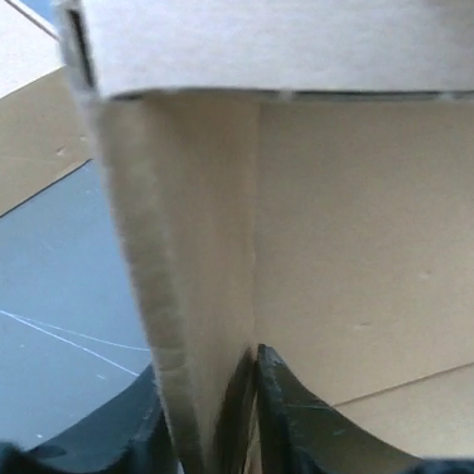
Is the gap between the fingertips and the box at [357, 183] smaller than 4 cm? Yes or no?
no
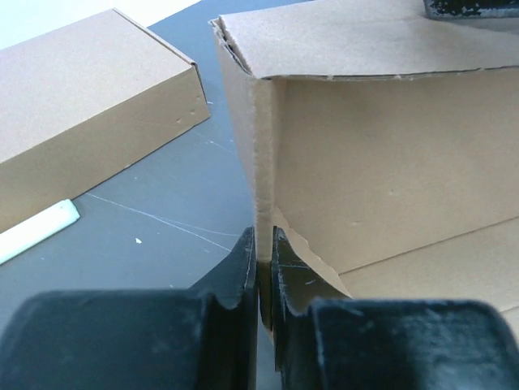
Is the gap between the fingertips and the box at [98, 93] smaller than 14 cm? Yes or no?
no
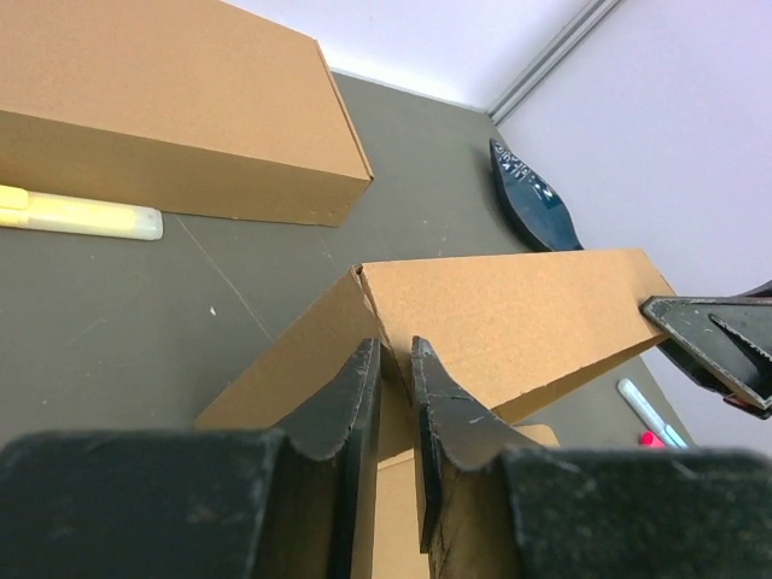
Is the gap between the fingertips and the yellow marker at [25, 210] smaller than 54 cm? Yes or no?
yes
